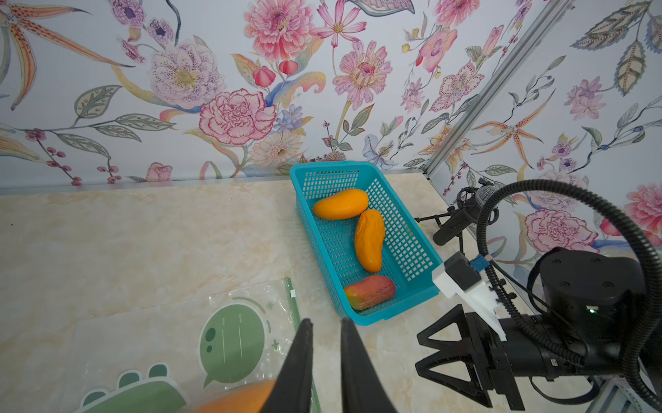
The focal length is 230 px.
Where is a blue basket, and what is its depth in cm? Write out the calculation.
Location: (410, 258)
Edge pixels: (342, 161), (399, 313)
Size in pixels = √((399 − 342)² + (313 − 161)²) = 162 px
Actual size ≈ 35.0 cm
Depth = focal length × actual size ÷ size in pixels = 230 × 35.0 ÷ 162 = 49.7 cm
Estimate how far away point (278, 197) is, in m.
0.597
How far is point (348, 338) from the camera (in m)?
0.081
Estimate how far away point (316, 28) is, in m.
0.437
